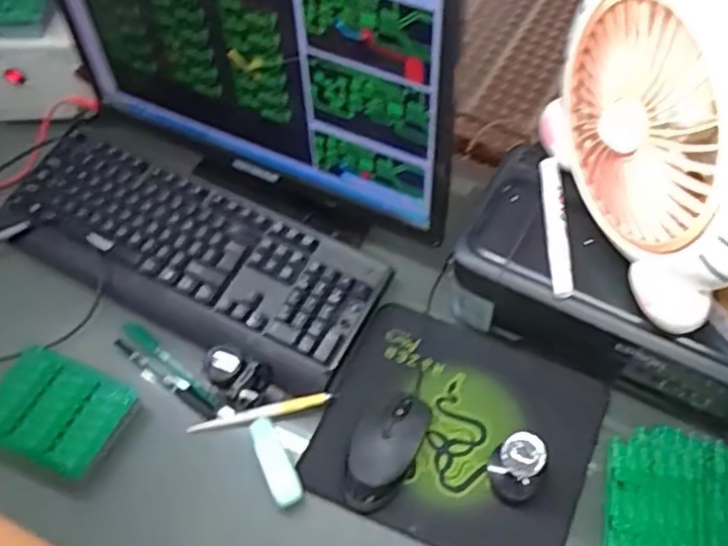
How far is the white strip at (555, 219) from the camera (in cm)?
60.8
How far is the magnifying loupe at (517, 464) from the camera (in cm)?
59.0
